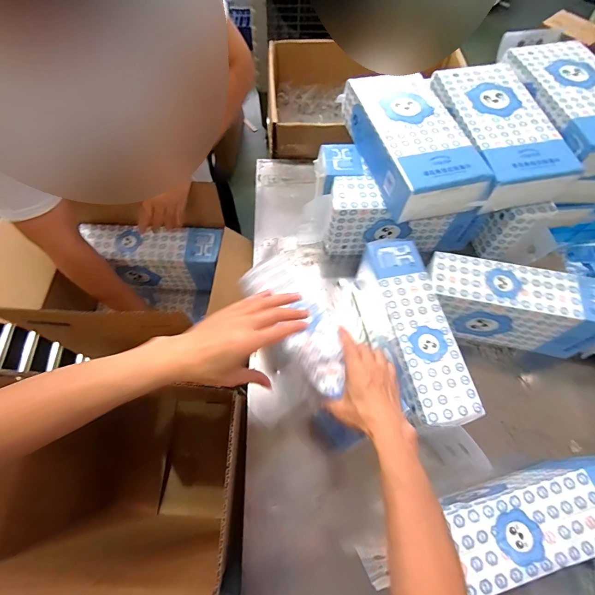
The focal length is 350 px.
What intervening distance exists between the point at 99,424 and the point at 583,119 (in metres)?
1.215

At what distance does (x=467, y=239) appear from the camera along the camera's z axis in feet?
2.710

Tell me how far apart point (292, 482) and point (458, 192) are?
58.7cm

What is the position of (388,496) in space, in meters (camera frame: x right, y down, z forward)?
(0.102, 0.222, 0.387)

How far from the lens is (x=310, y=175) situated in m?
0.960

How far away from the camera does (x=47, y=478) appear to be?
741mm

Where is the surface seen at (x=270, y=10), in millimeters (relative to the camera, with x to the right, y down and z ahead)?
(-135, -1408, 1707)

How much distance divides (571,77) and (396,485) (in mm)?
908

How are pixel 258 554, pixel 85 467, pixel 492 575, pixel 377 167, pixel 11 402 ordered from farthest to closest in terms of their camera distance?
pixel 85 467
pixel 377 167
pixel 258 554
pixel 492 575
pixel 11 402

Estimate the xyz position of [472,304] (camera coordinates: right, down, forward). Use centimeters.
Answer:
(31.3, 1.3, 62.2)

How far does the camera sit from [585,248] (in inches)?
80.88

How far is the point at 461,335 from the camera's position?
750 millimetres

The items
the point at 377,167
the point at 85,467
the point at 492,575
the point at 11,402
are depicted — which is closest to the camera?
the point at 11,402

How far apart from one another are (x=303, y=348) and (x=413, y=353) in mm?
176

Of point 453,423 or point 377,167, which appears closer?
point 453,423

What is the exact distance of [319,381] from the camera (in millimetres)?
525

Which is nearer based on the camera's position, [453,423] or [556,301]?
[453,423]

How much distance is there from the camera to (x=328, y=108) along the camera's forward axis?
1230mm

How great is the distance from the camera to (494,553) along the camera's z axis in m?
0.441

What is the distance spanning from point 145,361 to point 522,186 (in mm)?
685

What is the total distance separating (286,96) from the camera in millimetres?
1206

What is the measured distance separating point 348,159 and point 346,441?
0.576 metres

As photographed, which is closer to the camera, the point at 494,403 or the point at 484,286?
the point at 484,286
